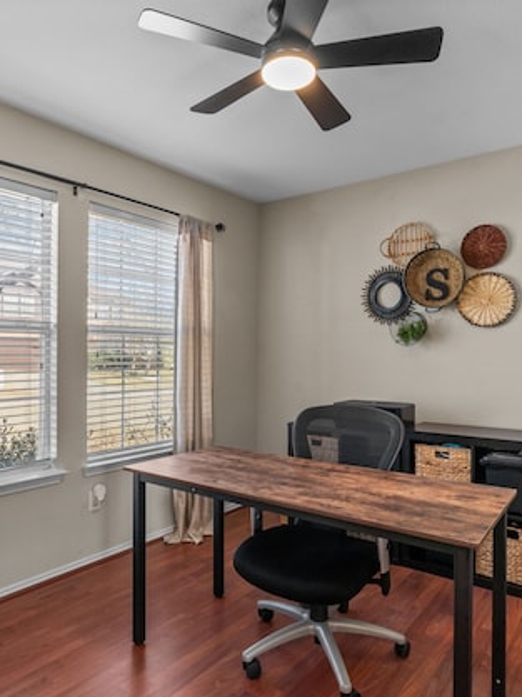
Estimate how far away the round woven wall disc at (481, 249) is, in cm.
306.1
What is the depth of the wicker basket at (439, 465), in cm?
282.6
